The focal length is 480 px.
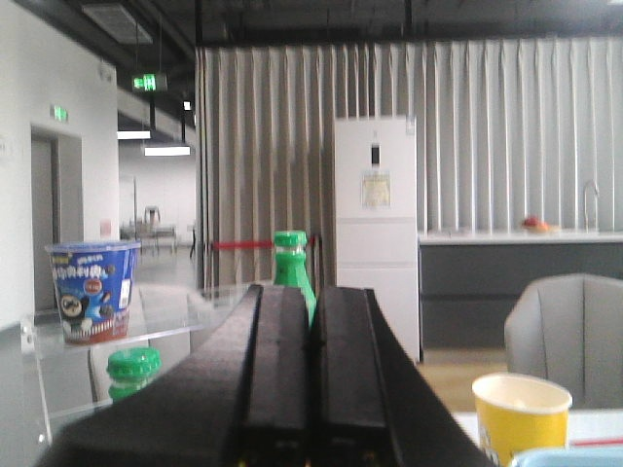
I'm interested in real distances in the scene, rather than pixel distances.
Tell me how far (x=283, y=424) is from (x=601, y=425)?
3.389 feet

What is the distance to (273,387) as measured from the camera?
7.8 cm

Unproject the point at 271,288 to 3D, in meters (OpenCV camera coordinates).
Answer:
(-0.010, 0.018, 0.110)

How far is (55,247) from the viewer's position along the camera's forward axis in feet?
1.663

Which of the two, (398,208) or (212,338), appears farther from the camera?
(398,208)

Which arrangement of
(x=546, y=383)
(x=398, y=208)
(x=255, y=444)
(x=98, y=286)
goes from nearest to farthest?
(x=255, y=444)
(x=98, y=286)
(x=546, y=383)
(x=398, y=208)

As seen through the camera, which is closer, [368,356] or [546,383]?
[368,356]

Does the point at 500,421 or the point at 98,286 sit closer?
the point at 98,286

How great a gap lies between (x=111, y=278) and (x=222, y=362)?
0.485 metres

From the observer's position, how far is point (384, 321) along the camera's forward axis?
98mm

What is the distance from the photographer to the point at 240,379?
0.256 feet

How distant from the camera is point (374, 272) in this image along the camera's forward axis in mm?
3389

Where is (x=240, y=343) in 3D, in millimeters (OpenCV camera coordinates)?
(-13, 24, 88)

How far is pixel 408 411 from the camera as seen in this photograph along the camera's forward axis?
74 millimetres

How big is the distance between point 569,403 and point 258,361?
64.8 centimetres

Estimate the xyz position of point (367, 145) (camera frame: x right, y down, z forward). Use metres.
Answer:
(0.393, -0.474, 3.403)

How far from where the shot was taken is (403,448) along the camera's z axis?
0.067 meters

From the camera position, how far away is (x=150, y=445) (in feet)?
0.210

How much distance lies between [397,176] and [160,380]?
337.5 centimetres

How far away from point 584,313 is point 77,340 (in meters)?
1.676

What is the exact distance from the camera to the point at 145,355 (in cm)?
41.7

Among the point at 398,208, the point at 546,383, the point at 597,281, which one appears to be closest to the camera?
the point at 546,383

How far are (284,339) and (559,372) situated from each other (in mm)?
1870
